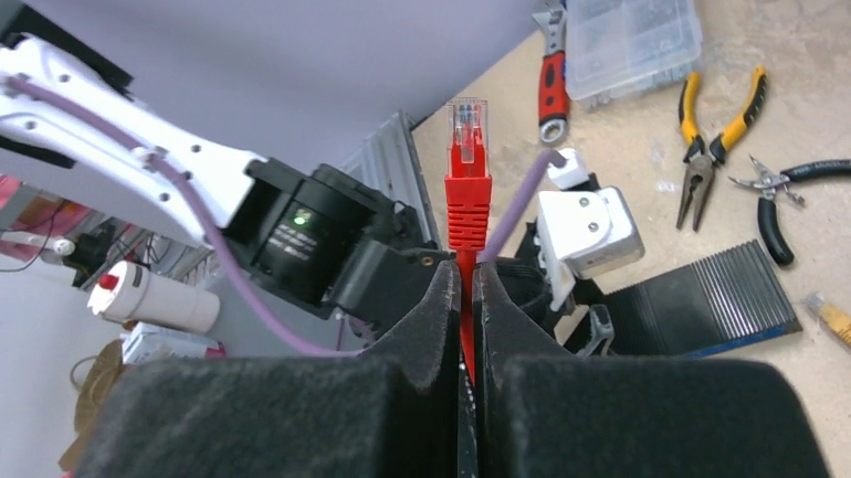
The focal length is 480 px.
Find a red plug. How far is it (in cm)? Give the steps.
Pixel: (469, 184)
Opposite edges: (449, 240), (485, 240)
Size in the image = 485 - 449 = 36 px
True size ≈ 1.1 cm
Distance from the camera = focal length · true size / size in the image = 480 · 1.1 / 36 = 14.7 cm
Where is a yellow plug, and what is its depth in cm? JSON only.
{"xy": [840, 322], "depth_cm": 32.1}
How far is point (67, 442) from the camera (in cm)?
218.9
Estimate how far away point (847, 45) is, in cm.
40.2
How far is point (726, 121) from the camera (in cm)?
43.7
